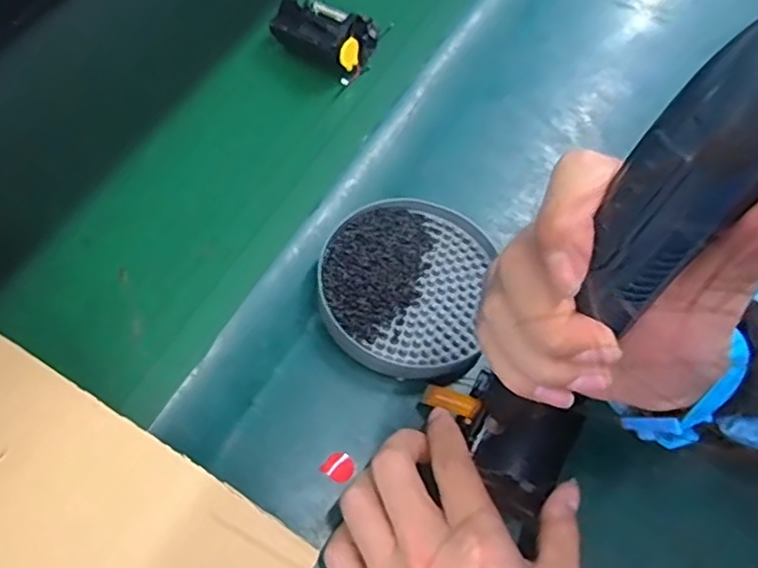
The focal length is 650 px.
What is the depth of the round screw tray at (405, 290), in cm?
40.2
